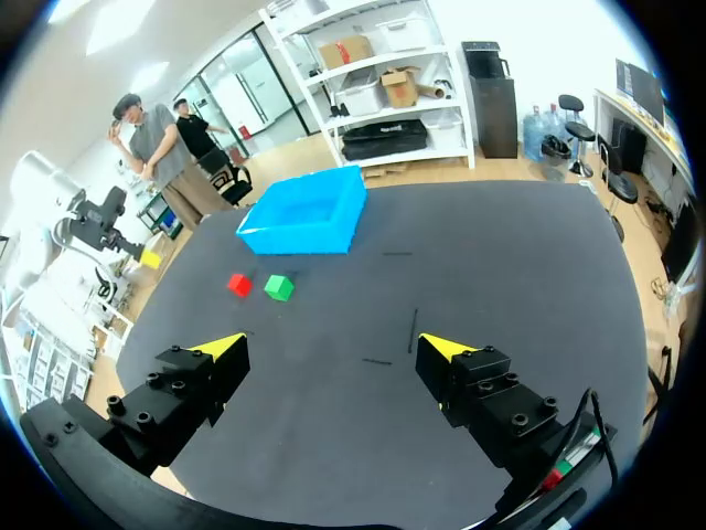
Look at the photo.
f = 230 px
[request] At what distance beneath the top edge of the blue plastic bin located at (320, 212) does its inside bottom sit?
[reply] 7.1 centimetres
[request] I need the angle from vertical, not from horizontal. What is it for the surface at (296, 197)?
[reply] 5°
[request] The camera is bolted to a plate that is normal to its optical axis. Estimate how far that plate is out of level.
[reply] 44°
